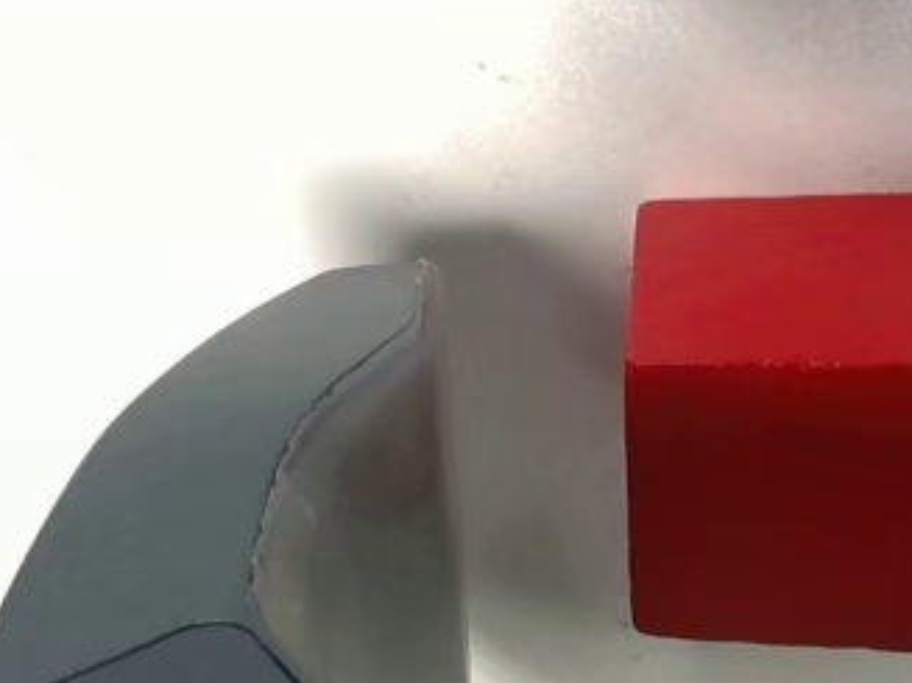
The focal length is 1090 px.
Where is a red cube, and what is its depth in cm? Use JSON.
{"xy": [824, 419], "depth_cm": 11.1}
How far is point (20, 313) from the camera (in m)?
0.177
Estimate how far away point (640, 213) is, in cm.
14.1
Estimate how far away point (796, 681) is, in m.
0.187
